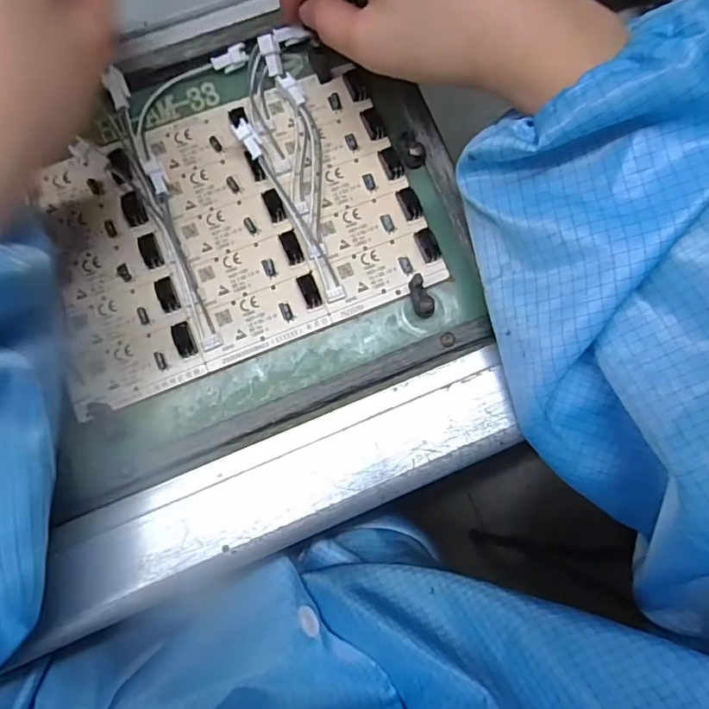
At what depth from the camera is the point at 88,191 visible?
0.272m

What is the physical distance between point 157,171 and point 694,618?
14.83 inches

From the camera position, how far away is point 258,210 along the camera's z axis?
0.274 m

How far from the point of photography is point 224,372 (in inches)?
10.34

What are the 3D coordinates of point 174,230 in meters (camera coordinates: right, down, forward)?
(-0.091, -0.063, 0.269)

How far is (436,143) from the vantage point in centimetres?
27.5

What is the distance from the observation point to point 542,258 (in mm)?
226

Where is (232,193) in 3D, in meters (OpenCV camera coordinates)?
(-0.063, -0.083, 0.275)

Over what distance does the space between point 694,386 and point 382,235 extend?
0.156 metres

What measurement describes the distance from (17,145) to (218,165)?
0.118m

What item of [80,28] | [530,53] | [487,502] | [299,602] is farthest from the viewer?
[487,502]

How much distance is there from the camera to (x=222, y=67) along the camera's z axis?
281mm

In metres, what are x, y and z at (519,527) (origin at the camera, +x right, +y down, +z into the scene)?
(0.292, 0.306, 0.942)

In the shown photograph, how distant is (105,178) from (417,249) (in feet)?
0.537

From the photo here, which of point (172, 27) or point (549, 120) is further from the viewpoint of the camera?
point (172, 27)

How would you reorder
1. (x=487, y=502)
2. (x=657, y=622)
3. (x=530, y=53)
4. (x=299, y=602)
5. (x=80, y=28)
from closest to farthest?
(x=80, y=28), (x=530, y=53), (x=657, y=622), (x=299, y=602), (x=487, y=502)

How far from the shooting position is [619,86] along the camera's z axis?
0.187m

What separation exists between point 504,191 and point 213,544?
203 millimetres

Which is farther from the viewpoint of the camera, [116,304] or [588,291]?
[116,304]

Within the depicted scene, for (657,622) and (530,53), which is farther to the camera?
(657,622)

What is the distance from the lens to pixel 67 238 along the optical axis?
0.889 feet

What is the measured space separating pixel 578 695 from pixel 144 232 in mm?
293

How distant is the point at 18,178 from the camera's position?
0.173 metres
